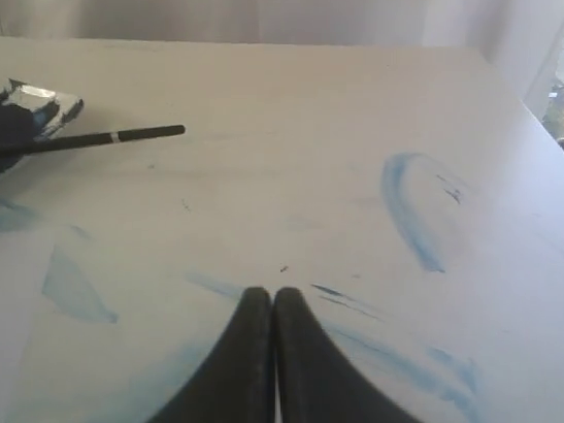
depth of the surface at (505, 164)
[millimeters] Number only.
476
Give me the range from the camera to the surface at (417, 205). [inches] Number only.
16.6
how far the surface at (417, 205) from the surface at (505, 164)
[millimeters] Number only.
116
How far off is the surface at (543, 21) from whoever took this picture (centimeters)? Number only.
75.8
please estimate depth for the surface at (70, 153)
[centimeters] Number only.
47.0
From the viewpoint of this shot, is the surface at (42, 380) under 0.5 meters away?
yes
